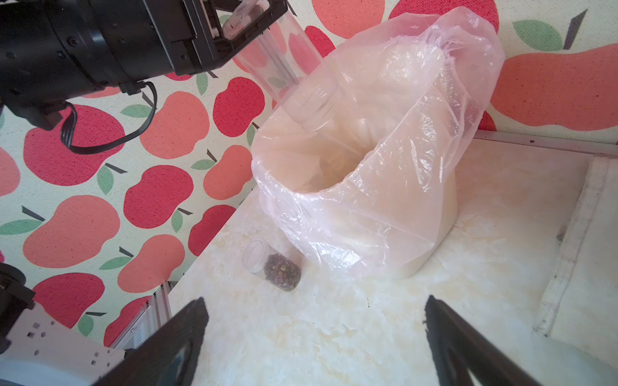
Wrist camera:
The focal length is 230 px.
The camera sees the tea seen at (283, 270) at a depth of 45.3 cm.
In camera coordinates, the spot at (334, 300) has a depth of 42.1 cm.
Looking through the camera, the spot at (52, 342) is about 30.5 cm away.
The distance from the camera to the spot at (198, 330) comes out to 9.5 cm.
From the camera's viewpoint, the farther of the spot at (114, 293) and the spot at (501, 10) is the spot at (114, 293).
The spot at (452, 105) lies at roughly 18.8 cm from the camera.
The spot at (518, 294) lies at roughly 29.2 cm from the camera.
